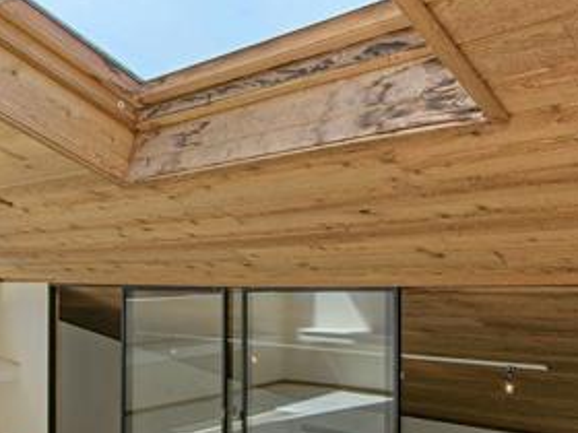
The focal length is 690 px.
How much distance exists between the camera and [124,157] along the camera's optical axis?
2.81m

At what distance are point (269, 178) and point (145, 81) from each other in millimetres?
607

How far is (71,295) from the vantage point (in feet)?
18.2

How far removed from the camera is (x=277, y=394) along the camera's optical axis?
13.6 feet

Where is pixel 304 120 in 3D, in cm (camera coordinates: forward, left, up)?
(223, -5, 30)

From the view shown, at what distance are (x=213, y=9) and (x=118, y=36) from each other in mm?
432

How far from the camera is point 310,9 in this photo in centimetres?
202

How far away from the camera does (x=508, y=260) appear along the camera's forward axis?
2818 millimetres

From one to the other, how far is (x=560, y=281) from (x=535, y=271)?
120 millimetres

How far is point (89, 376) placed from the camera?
531 centimetres

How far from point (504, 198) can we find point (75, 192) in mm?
1940

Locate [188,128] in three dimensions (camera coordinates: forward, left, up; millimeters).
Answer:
(2624, 382, 329)

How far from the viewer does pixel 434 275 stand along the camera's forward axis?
3.25 m

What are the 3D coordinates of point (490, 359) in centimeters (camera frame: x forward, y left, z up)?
(438, -128, -92)

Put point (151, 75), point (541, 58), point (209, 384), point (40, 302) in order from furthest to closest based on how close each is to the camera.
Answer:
point (40, 302) > point (209, 384) > point (151, 75) > point (541, 58)

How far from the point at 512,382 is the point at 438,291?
1.11 metres

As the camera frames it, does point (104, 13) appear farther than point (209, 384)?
No

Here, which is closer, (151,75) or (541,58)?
(541,58)

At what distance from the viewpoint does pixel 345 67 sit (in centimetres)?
212

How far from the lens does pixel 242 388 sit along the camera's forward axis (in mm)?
4231

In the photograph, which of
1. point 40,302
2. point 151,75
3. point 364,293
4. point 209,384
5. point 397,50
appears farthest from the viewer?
point 40,302

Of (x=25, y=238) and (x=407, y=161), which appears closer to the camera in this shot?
(x=407, y=161)

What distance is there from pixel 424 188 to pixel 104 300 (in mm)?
3532
